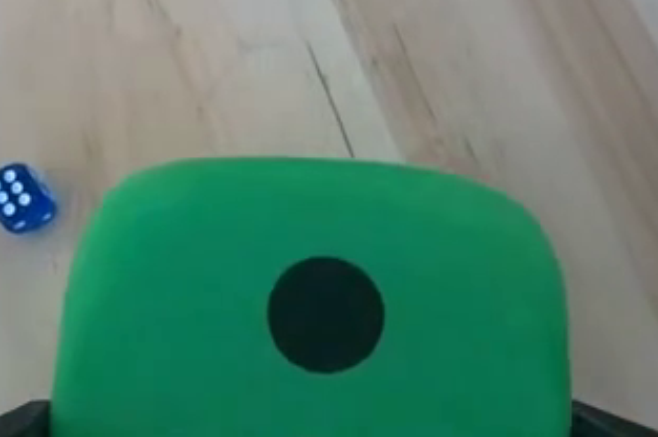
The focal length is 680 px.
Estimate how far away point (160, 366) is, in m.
0.101
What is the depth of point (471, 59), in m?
0.182
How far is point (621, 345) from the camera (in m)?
0.174
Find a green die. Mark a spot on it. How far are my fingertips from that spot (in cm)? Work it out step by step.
Where the fingertips would meet: pixel (306, 426), depth ~ 11.0 cm
Green die: pixel (310, 402), depth ~ 9.9 cm
Forward = object depth - fingertip depth = 9.9 - 11.0 = -1.1 cm
Right of the fingertips ~ 0.0 cm
Down from the fingertips ~ -0.5 cm
Distance = sqrt(forward**2 + right**2 + down**2) = sqrt((-1.1)**2 + 0.0**2 + (-0.5)**2) = 1.2 cm
